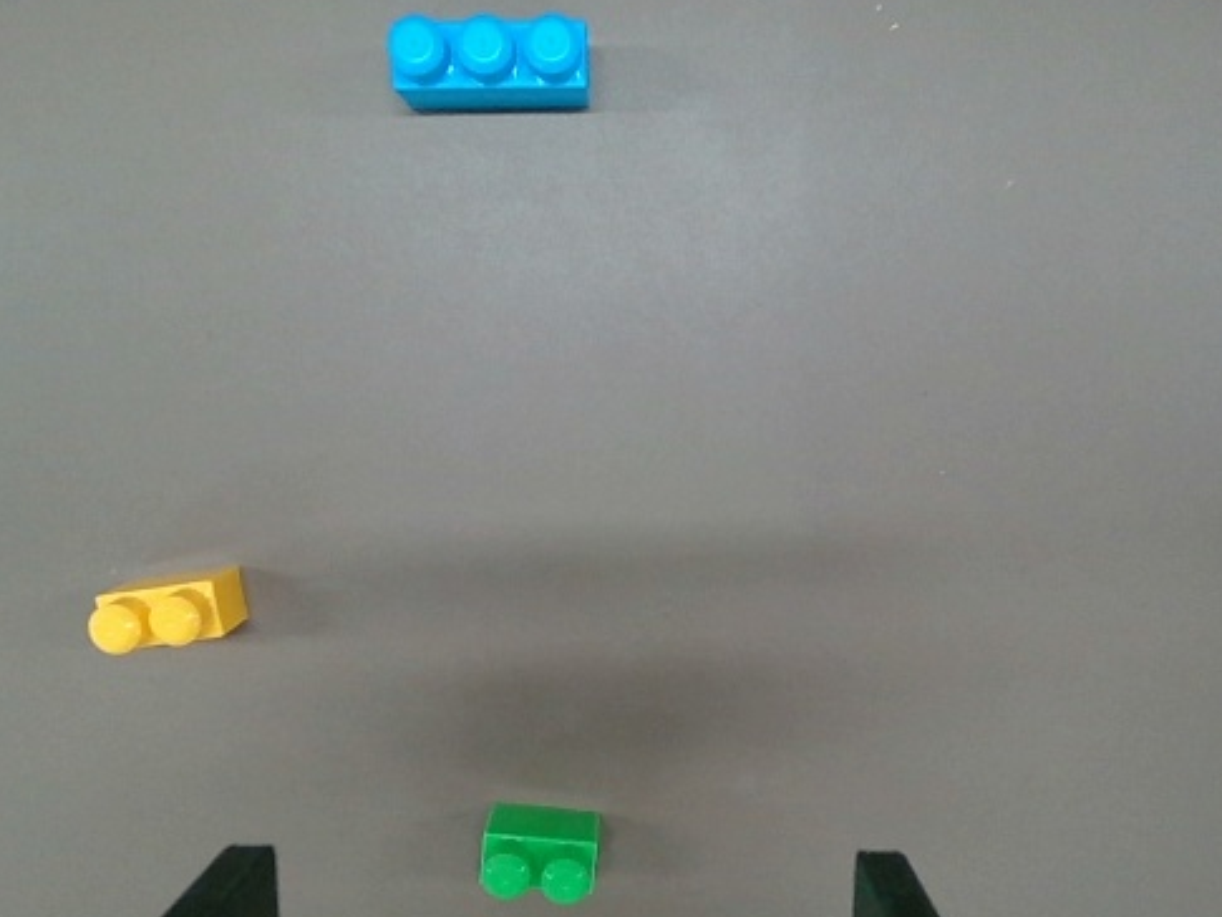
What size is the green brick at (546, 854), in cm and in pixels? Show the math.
Physical size ~ 6.2 cm
Edges: (481, 848), (594, 859)
Size in pixels = sqrt((594 - 481)**2 + (859 - 848)**2) = 114 px
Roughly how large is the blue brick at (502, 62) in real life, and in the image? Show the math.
Physical size ~ 9.3 cm
Edges: (391, 62), (588, 62)
Size in pixels = 588 - 391 = 197 px
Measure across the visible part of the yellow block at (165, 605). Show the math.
Physical size ~ 3.4 cm
Edges: (161, 581), (172, 645)
Size in pixels = sqrt((172 - 161)**2 + (645 - 581)**2) = 65 px
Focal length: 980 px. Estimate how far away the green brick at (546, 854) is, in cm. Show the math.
Depth = focal length * physical size / size in pixels = 980 * 6.2 / 114 = 53.3 cm
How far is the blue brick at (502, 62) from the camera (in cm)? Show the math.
Depth = focal length * physical size / size in pixels = 980 * 9.3 / 197 = 46.3 cm
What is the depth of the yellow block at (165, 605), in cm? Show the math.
Depth = focal length * physical size / size in pixels = 980 * 3.4 / 65 = 51.3 cm
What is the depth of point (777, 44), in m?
0.505
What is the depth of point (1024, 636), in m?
0.559
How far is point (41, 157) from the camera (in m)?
0.505
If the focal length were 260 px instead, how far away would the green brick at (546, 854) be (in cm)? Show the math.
Depth = focal length * physical size / size in pixels = 260 * 6.2 / 114 = 14.1 cm
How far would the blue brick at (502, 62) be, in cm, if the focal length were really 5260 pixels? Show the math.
Depth = focal length * physical size / size in pixels = 5260 * 9.3 / 197 = 248.3 cm
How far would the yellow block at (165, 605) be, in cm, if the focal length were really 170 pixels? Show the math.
Depth = focal length * physical size / size in pixels = 170 * 3.4 / 65 = 8.9 cm
